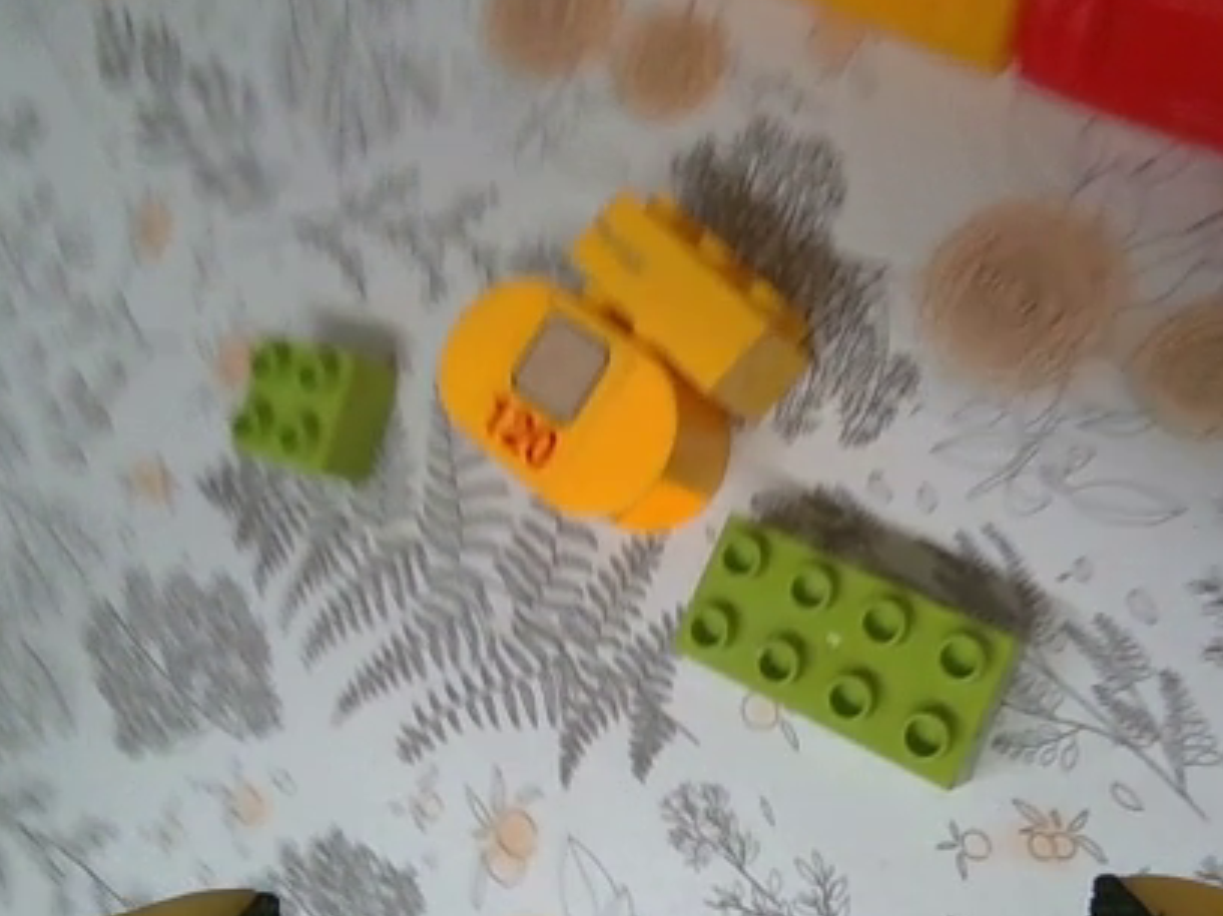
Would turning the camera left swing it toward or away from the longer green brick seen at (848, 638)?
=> away from
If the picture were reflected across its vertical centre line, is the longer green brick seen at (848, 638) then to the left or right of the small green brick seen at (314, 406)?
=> left
